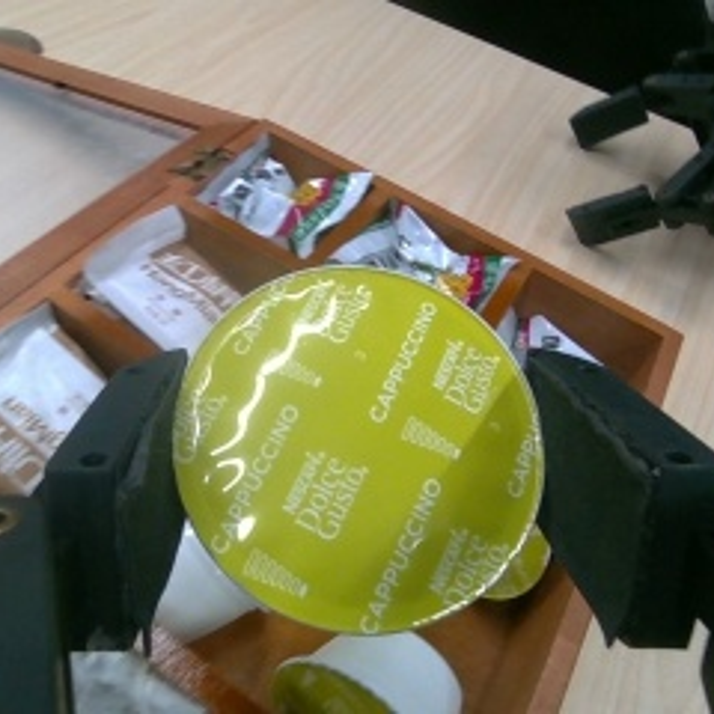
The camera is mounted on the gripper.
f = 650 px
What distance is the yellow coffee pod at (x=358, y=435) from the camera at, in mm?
87 millimeters
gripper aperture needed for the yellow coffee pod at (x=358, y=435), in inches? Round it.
2 inches
